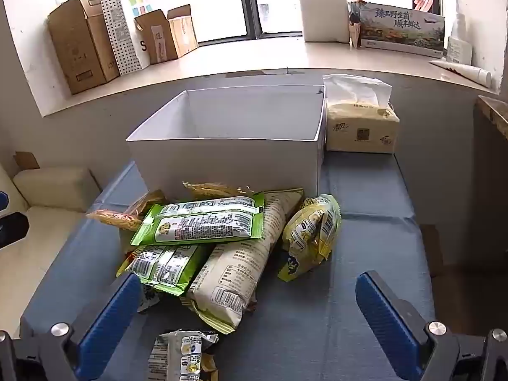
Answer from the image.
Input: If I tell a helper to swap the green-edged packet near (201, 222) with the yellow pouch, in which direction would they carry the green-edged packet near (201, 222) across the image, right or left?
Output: right
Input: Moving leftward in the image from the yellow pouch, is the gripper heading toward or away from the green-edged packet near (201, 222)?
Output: toward
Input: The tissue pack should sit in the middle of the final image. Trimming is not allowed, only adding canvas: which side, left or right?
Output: right
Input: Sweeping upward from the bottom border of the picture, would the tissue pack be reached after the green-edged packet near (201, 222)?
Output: yes
